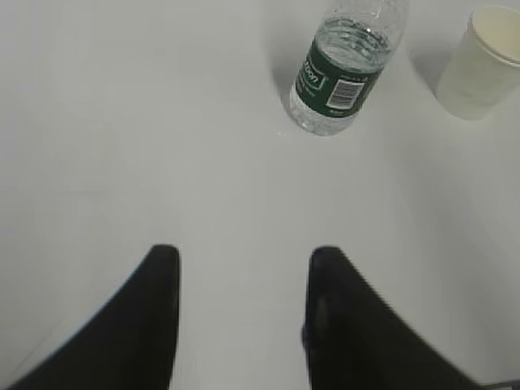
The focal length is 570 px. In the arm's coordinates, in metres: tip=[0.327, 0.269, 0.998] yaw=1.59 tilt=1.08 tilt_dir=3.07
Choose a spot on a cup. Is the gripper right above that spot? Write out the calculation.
Cup: pixel (496, 60)
Where the gripper would land: below the image
Error right in the image ≈ 0.230 m
Error up in the image ≈ 0.282 m
Image right, in the arm's axes = (cos(yaw), sin(yaw)) = (cos(1.59), sin(1.59)) = (-0.019, 1.000)
Image up, in the arm's axes = (-sin(yaw), cos(yaw)) = (-1.000, -0.019)
Move = error right × image right + error up × image up = 0.230 × (-0.019, 1.000) + 0.282 × (-1.000, -0.019) = (-0.286, 0.225) m
New position = tip + move = (0.327, 0.269) + (-0.286, 0.225) = (0.041, 0.494) m
Distance to move = √((-0.286)² + 0.225²) = 0.364 m
Lined up (within 0.02 m)? 0.364 ≥ 0.02, so no
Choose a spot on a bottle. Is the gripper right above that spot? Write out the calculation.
Bottle: pixel (351, 55)
Where the gripper would land: below the image
Error right in the image ≈ 0.101 m
Error up in the image ≈ 0.242 m
Image right, in the arm's axes = (cos(yaw), sin(yaw)) = (cos(1.59), sin(1.59)) = (-0.019, 1.000)
Image up, in the arm's axes = (-sin(yaw), cos(yaw)) = (-1.000, -0.019)
Move = error right × image right + error up × image up = 0.101 × (-0.019, 1.000) + 0.242 × (-1.000, -0.019) = (-0.244, 0.096) m
New position = tip + move = (0.327, 0.269) + (-0.244, 0.096) = (0.083, 0.365) m
Distance to move = √((-0.244)² + 0.096²) = 0.262 m
Lined up (within 0.02 m)? 0.262 ≥ 0.02, so no
